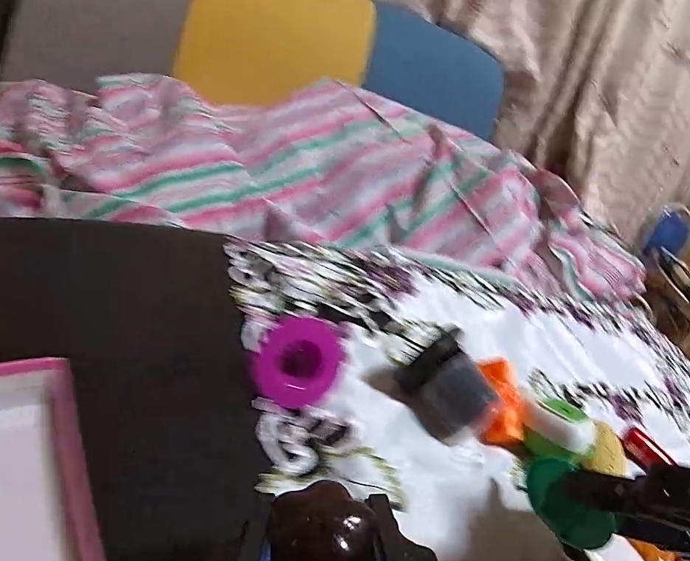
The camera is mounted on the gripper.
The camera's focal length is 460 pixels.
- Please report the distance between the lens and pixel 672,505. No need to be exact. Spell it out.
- Fourteen centimetres
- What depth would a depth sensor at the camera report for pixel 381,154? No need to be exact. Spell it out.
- Seventy-one centimetres
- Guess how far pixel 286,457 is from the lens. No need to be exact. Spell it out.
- Twenty-three centimetres
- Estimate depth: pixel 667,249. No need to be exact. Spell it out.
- One hundred eighty centimetres
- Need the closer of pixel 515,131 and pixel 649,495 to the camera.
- Pixel 649,495
